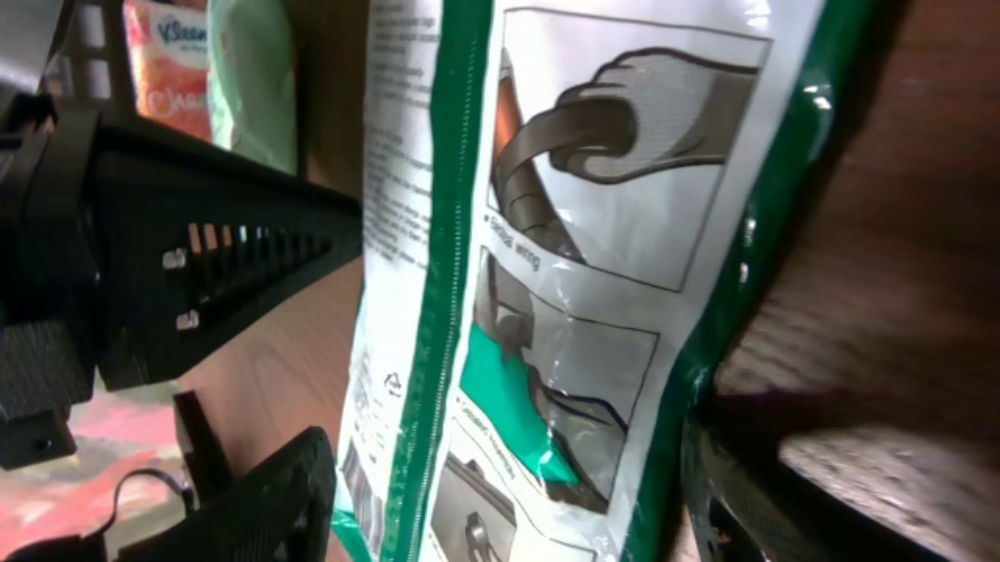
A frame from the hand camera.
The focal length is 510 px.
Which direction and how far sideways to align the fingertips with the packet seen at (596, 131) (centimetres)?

Roughly 1.9 cm right for the packet seen at (596, 131).

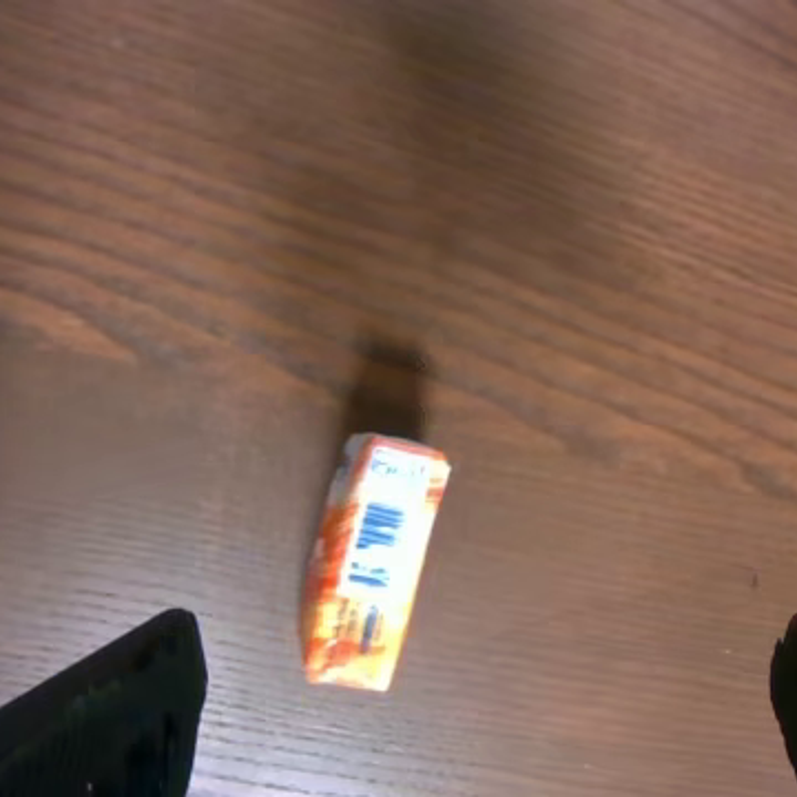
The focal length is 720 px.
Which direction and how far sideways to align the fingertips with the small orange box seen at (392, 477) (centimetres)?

Roughly 2.7 cm left for the small orange box seen at (392, 477).

